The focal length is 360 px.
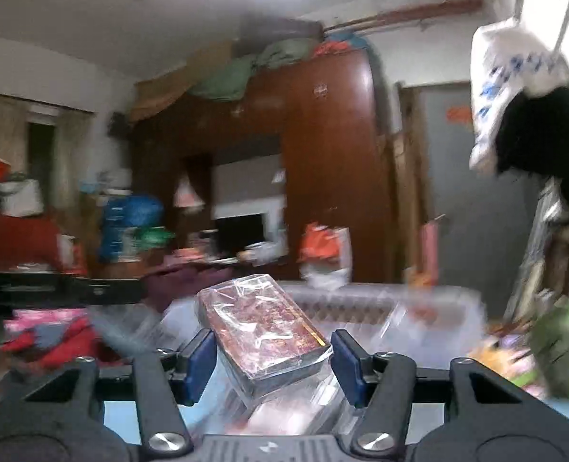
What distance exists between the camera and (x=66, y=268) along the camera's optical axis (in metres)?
3.067

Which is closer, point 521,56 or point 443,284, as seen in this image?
point 521,56

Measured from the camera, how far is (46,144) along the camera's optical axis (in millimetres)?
3190

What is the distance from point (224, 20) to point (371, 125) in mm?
1995

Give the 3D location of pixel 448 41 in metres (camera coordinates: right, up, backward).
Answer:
(1.459, 1.706, -2.611)

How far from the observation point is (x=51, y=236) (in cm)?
285.0

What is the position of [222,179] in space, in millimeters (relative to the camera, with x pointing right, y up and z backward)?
(-646, 543, -3675)

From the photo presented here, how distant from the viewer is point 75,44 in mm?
3134

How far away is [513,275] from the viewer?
7.236ft

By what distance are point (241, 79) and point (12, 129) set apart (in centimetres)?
246.1

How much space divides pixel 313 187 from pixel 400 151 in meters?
0.786

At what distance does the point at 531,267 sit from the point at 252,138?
7.532 feet

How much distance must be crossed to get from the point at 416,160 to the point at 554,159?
5.893ft

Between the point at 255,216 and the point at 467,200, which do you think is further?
the point at 255,216

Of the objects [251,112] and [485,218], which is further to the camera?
[251,112]

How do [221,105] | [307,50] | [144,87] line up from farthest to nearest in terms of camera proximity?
[144,87] → [221,105] → [307,50]

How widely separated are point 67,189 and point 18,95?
1258 mm

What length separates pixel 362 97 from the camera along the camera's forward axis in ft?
8.047

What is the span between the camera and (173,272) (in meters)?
1.218

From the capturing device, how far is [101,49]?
3347 millimetres

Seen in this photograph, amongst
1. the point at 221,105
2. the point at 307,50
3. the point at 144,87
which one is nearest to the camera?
the point at 307,50

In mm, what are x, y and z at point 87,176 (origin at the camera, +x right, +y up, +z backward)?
(-2212, 644, -3557)

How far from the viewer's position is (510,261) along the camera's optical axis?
2229 millimetres
